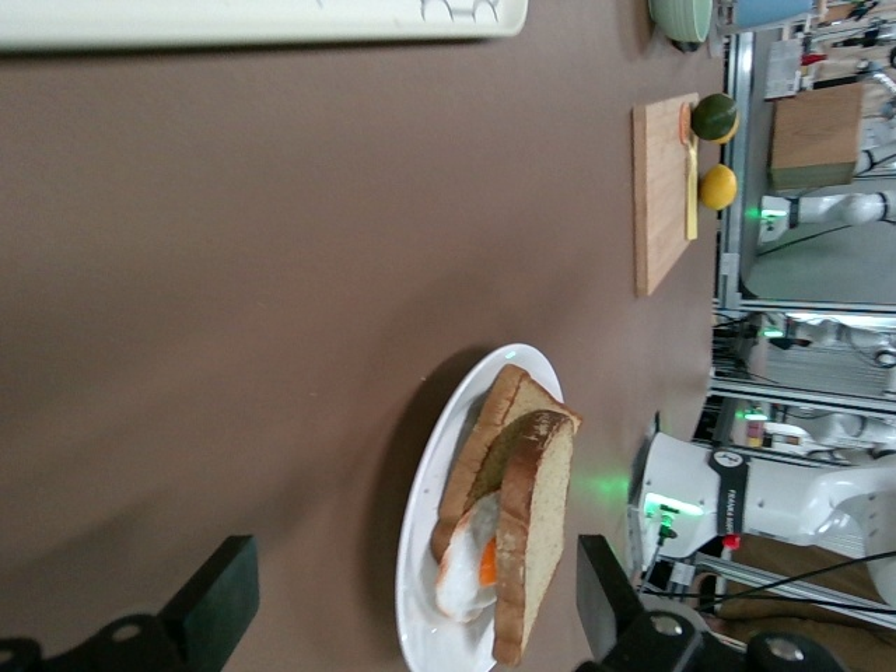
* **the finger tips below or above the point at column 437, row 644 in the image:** above
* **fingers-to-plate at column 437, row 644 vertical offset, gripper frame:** 13.7 centimeters down
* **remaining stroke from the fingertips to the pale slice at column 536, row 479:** 14.1 centimeters
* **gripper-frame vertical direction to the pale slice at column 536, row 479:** down
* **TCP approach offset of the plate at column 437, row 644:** 15.4 centimeters
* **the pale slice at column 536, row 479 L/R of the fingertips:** right
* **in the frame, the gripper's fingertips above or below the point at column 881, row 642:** above
